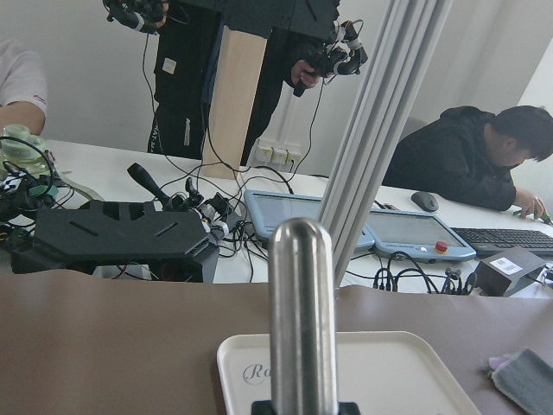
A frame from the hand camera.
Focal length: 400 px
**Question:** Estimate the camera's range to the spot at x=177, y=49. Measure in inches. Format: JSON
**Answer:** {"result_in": 45.5}

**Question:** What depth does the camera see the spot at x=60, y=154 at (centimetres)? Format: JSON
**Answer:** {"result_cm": 103.3}

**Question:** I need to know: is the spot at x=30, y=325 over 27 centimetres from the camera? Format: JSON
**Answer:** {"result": true}

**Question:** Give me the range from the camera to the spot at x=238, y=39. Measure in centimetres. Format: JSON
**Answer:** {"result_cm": 98.0}

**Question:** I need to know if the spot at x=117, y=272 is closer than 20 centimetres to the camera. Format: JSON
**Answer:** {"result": false}

